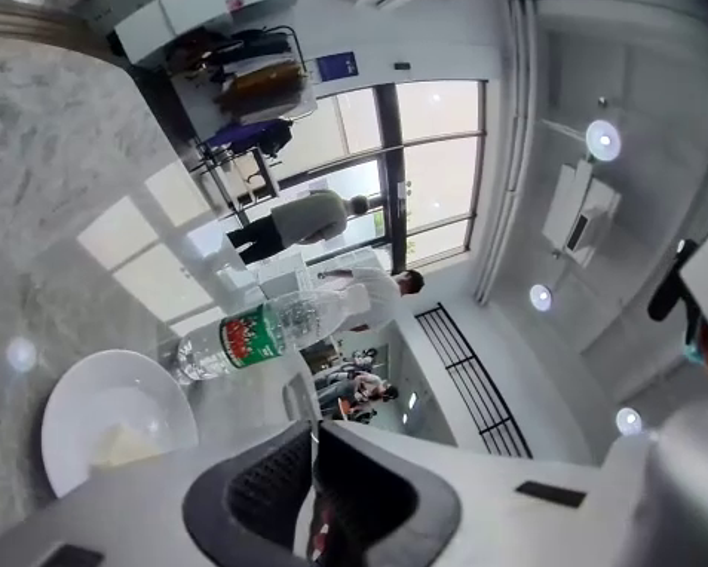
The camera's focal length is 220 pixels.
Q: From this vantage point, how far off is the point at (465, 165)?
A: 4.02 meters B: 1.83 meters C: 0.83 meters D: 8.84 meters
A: A
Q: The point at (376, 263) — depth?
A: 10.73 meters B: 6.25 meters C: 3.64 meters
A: C
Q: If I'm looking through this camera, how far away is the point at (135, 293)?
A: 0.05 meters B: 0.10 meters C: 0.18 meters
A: C
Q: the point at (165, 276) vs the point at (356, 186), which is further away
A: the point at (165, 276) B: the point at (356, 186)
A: B
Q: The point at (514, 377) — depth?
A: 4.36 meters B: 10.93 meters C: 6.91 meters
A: A
